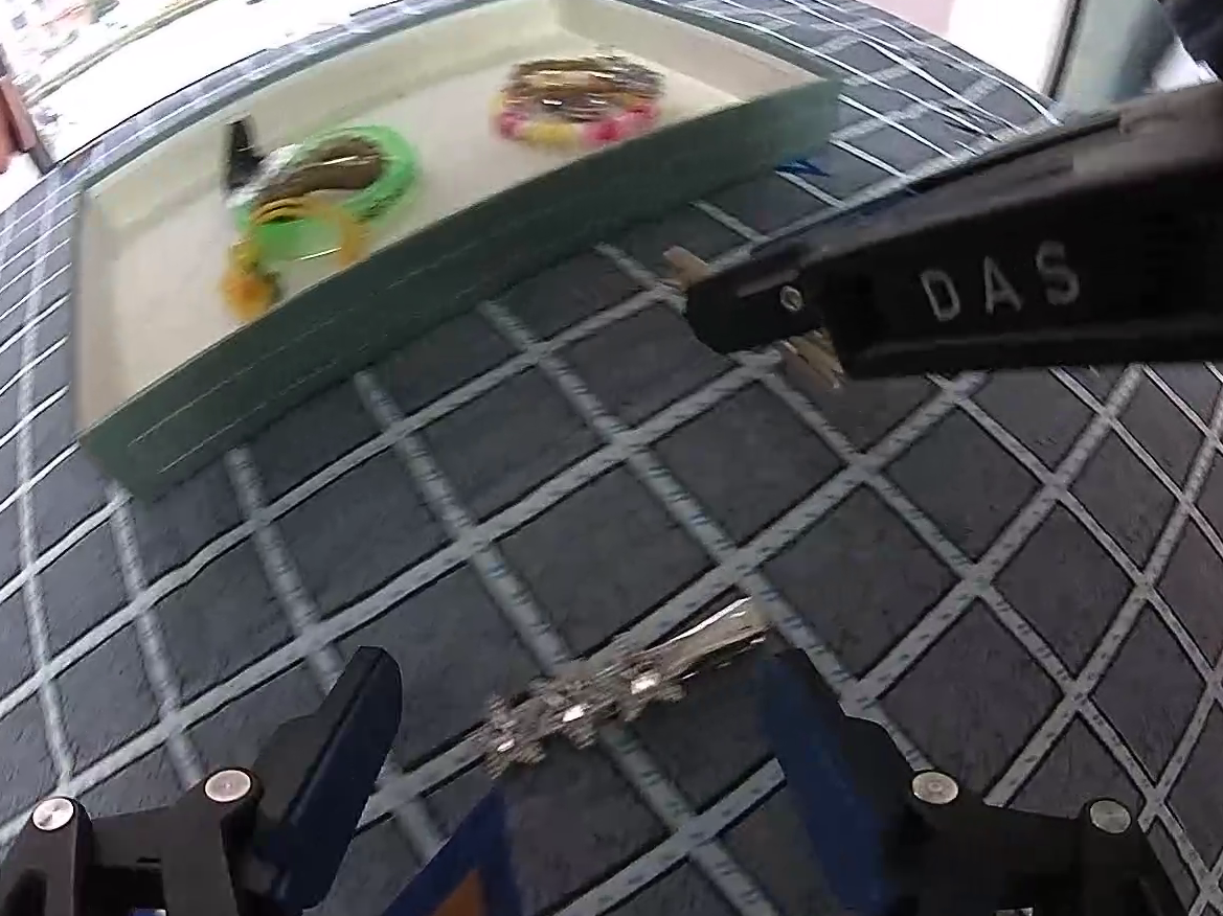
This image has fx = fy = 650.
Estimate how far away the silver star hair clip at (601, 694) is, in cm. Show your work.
Actual size: about 6.3 cm
Opposite edges: (476, 752), (763, 622)
Size in pixels = sqrt((763 - 476)^2 + (752 - 622)^2) = 315 px
Depth = focal length * actual size / size in pixels = 650 * 6.3 / 315 = 13.0 cm
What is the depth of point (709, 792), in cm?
11.3
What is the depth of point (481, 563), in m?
0.141
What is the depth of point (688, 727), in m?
0.119
